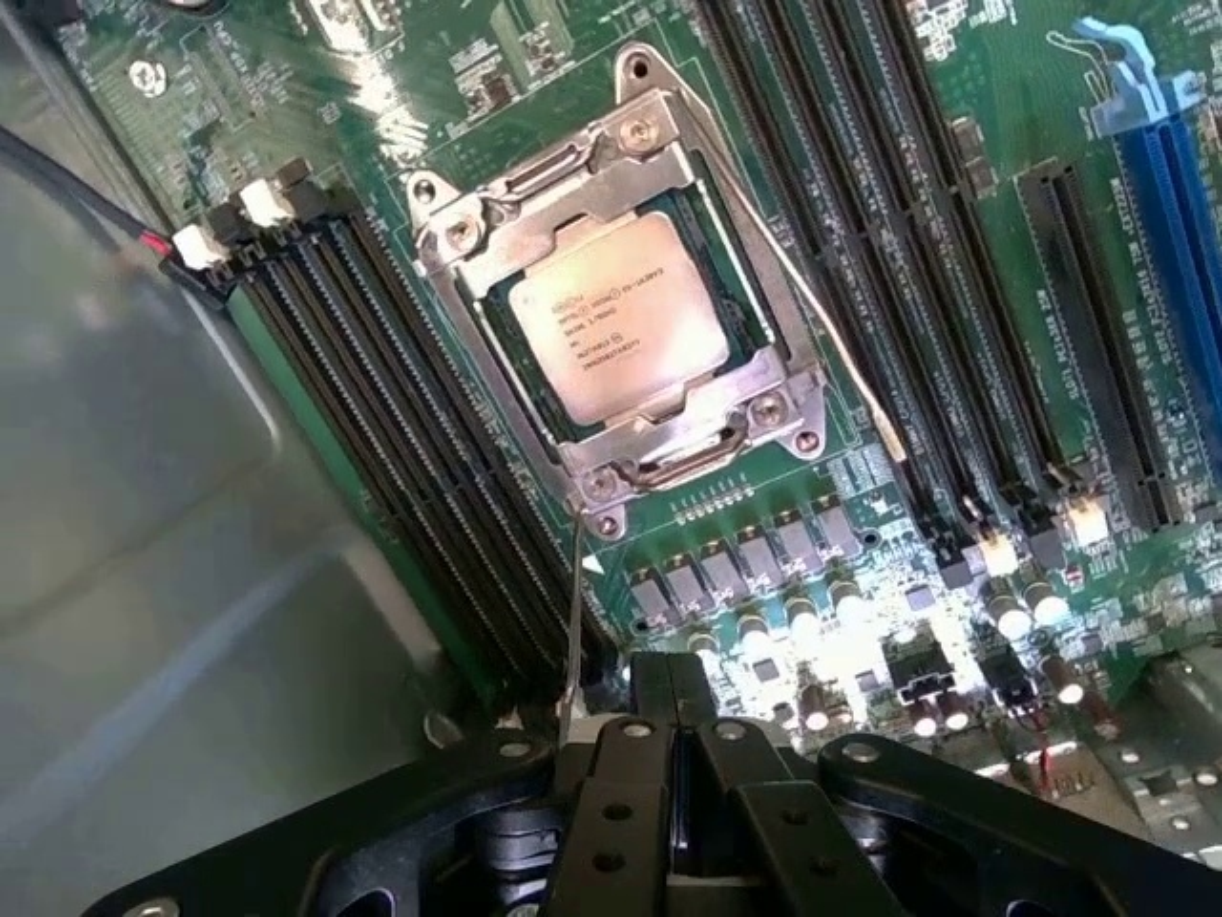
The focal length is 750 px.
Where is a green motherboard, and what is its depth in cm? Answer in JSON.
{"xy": [163, 88], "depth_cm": 17.7}
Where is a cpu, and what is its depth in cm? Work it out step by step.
Position in the image: (619, 318)
Endpoints: (533, 356), (699, 273)
Apparent size = √((699 - 533)² + (356 - 273)²) = 186 px
True size ≈ 4.4 cm
Distance = focal length · true size / apparent size = 750 · 4.4 / 186 = 17.7 cm
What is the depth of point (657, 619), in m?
0.21
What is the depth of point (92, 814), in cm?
11.9
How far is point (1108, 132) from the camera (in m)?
0.16
